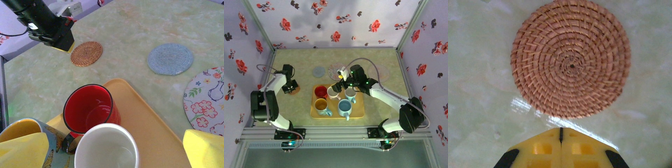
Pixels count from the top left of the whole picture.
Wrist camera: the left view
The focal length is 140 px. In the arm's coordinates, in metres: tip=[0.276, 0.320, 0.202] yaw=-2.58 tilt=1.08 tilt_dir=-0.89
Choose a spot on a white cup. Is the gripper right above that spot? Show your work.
White cup: pixel (107, 147)
Where the gripper would land: (139, 165)
Offset right in the picture ≈ -0.049 m
Offset up in the picture ≈ 0.026 m
Picture right, in the arm's axes = (cos(yaw), sin(yaw)) = (cos(-2.58), sin(-2.58)) = (-0.846, -0.533)
Picture up, in the arm's axes = (-sin(yaw), cos(yaw)) = (0.533, -0.846)
Move = offset right · picture right + offset up · picture up = -0.049 · (-0.846, -0.533) + 0.026 · (0.533, -0.846) = (0.055, 0.004) m
New position = tip + move = (0.276, 0.320) + (0.055, 0.004) = (0.331, 0.324) m
Length of the move = √(0.055² + 0.004²) = 0.055 m
Lined up (within 0.02 m)? 0.055 ≥ 0.02, so no
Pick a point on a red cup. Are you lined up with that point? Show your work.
Red cup: pixel (89, 108)
Where the gripper would land: (139, 165)
Offset right in the picture ≈ -0.092 m
Offset up in the picture ≈ 0.110 m
Picture right, in the arm's axes = (cos(yaw), sin(yaw)) = (cos(-2.58), sin(-2.58)) = (-0.846, -0.533)
Picture up, in the arm's axes = (-sin(yaw), cos(yaw)) = (0.533, -0.846)
Move = offset right · picture right + offset up · picture up = -0.092 · (-0.846, -0.533) + 0.110 · (0.533, -0.846) = (0.136, -0.044) m
New position = tip + move = (0.276, 0.320) + (0.136, -0.044) = (0.412, 0.276) m
Length of the move = √(0.136² + (-0.044)²) = 0.143 m
Lined up (within 0.02 m)? 0.143 ≥ 0.02, so no
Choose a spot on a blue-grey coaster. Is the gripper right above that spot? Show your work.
Blue-grey coaster: pixel (170, 58)
Where the gripper would land: (139, 165)
Offset right in the picture ≈ 0.108 m
Offset up in the picture ≈ 0.226 m
Picture right, in the arm's axes = (cos(yaw), sin(yaw)) = (cos(-2.58), sin(-2.58)) = (-0.846, -0.533)
Picture up, in the arm's axes = (-sin(yaw), cos(yaw)) = (0.533, -0.846)
Move = offset right · picture right + offset up · picture up = 0.108 · (-0.846, -0.533) + 0.226 · (0.533, -0.846) = (0.029, -0.249) m
New position = tip + move = (0.276, 0.320) + (0.029, -0.249) = (0.305, 0.071) m
Length of the move = √(0.029² + (-0.249)²) = 0.251 m
Lined up (within 0.02 m)? 0.251 ≥ 0.02, so no
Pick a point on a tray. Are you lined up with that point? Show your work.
Tray: pixel (147, 118)
Where the gripper would land: (139, 165)
Offset right in the picture ≈ 0.026 m
Offset up in the picture ≈ 0.081 m
Picture right, in the arm's axes = (cos(yaw), sin(yaw)) = (cos(-2.58), sin(-2.58)) = (-0.846, -0.533)
Picture up, in the arm's axes = (-sin(yaw), cos(yaw)) = (0.533, -0.846)
Move = offset right · picture right + offset up · picture up = 0.026 · (-0.846, -0.533) + 0.081 · (0.533, -0.846) = (0.021, -0.082) m
New position = tip + move = (0.276, 0.320) + (0.021, -0.082) = (0.297, 0.238) m
Length of the move = √(0.021² + (-0.082)²) = 0.085 m
Lined up (within 0.02 m)? 0.085 ≥ 0.02, so no
